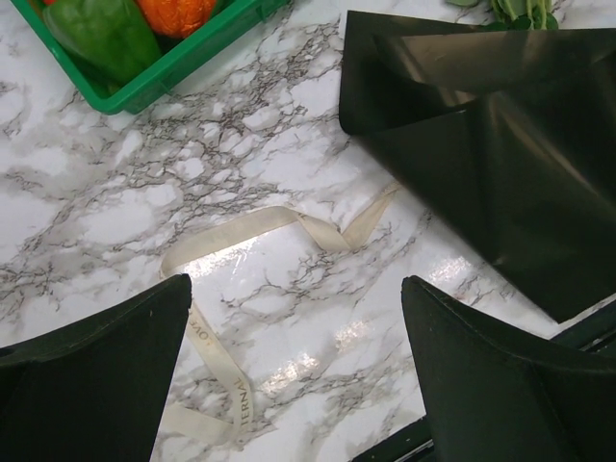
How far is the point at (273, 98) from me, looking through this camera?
40.5 cm

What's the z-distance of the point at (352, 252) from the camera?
40.7 cm

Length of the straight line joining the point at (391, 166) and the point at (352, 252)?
9.9 cm

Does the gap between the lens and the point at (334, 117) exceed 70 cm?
no

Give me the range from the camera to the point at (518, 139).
33.5 cm

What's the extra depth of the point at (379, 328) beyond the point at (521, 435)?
33.9 cm

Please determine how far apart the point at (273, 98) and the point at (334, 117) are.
6.9 cm

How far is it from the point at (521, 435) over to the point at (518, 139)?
32.9 cm

